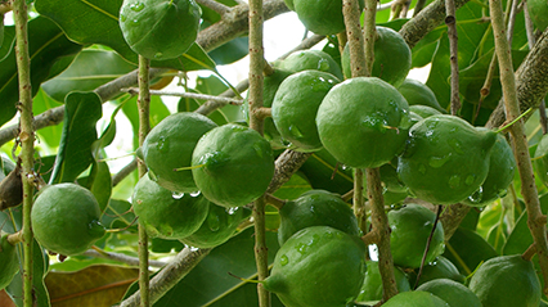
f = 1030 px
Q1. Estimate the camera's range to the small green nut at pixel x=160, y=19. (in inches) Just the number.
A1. 13.4

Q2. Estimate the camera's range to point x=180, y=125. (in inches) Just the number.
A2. 13.2

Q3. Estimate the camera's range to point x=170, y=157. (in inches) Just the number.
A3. 13.0

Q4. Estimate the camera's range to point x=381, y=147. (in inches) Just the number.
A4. 11.8

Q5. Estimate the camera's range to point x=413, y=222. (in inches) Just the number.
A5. 14.7

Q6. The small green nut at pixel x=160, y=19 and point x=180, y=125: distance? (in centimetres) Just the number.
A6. 3.6

